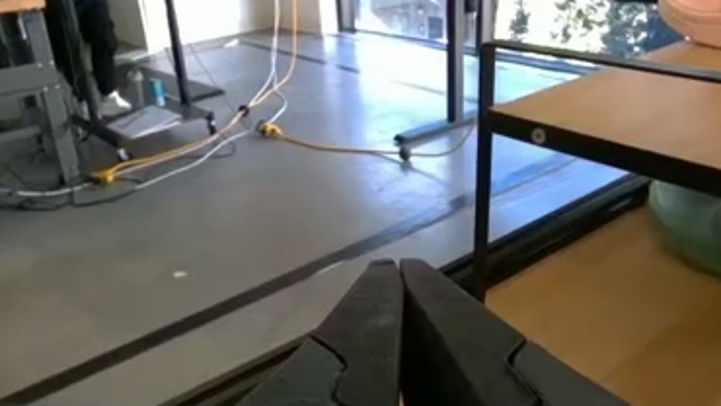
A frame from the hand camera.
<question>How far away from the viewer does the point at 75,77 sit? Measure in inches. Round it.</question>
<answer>approximately 104 in</answer>
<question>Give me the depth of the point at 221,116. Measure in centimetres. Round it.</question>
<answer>approximately 307 cm</answer>
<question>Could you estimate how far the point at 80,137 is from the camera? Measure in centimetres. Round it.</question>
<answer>approximately 272 cm</answer>
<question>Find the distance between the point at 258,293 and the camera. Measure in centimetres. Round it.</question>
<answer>approximately 177 cm</answer>
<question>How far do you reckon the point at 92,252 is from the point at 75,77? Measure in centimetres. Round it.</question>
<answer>approximately 101 cm</answer>
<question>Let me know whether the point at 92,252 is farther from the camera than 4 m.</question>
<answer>nope</answer>
